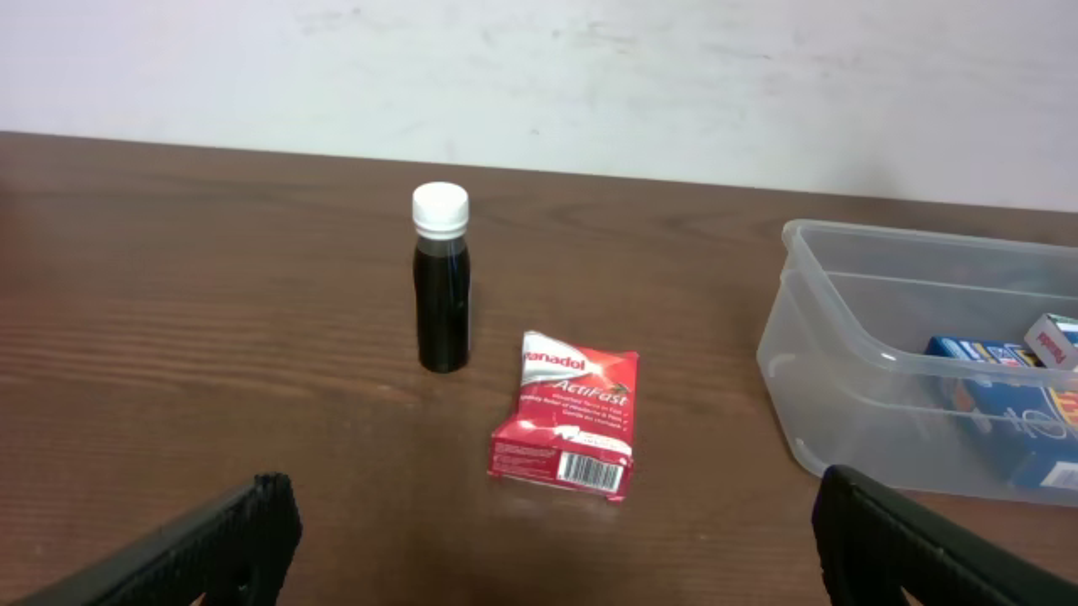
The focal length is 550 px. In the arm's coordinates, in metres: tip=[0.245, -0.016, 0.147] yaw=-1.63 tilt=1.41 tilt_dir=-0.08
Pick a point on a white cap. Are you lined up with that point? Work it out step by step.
White cap: pixel (442, 209)
Spot straight below the gripper: below the picture
Gap right in the picture ~ -0.047 m
Gap up in the picture ~ 0.204 m
Picture right, in the arm's axes = (cos(yaw), sin(yaw)) = (cos(-1.63), sin(-1.63)) = (-0.059, -0.998)
Picture up, in the arm's axes = (-sin(yaw), cos(yaw)) = (0.998, -0.059)
Move = gap right * picture right + gap up * picture up = -0.047 * (-0.059, -0.998) + 0.204 * (0.998, -0.059) = (0.206, 0.035) m
Target = tip + move = (0.245, -0.016) + (0.206, 0.035) = (0.451, 0.019) m
Distance to move = sqrt(0.206**2 + 0.035**2) = 0.209 m
Lined up (within 0.02 m)? 0.209 >= 0.02, so no
